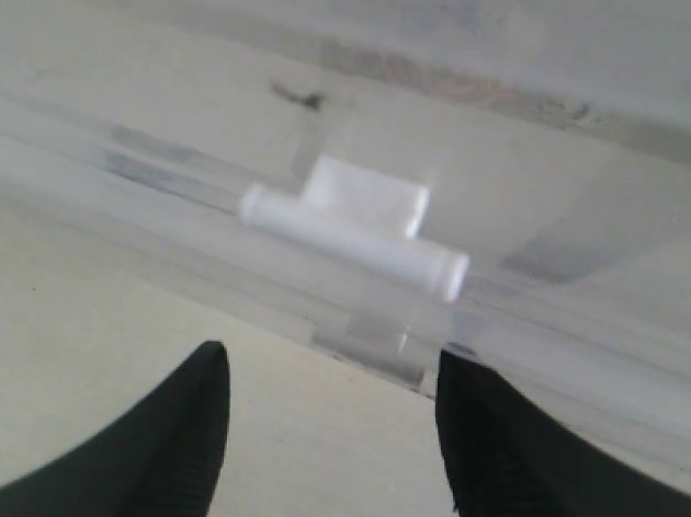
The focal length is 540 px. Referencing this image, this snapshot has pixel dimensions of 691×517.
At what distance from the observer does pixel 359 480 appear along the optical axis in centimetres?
16.0

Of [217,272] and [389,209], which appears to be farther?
[217,272]

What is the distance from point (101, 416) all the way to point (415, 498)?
0.10 m

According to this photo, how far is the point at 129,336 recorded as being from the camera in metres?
0.18

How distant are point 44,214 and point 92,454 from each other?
6.17 inches

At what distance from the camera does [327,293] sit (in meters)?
0.18

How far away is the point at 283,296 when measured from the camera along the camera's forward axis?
0.18m

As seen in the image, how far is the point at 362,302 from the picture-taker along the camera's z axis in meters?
0.18

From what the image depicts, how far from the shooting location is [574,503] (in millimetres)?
63

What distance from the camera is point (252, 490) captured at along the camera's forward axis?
0.531 feet

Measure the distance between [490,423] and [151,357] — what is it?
0.13 metres

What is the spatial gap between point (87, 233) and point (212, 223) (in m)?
0.05

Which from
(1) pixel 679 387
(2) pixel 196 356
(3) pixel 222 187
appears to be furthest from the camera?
(3) pixel 222 187

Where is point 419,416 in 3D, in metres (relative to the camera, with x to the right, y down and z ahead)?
(0.022, 0.048, 0.166)

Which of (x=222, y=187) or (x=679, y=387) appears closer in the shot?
(x=679, y=387)

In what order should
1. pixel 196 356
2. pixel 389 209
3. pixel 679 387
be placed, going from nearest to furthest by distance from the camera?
pixel 389 209 → pixel 196 356 → pixel 679 387

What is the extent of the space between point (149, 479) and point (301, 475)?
3.95 inches

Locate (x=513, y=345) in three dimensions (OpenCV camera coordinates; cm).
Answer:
(5.1, 2.6, 16.7)

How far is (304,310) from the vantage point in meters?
0.18

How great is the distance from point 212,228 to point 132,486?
0.12 m

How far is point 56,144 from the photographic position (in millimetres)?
196

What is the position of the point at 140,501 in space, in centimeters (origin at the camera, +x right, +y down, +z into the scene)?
(-2.4, 2.9, 6.6)
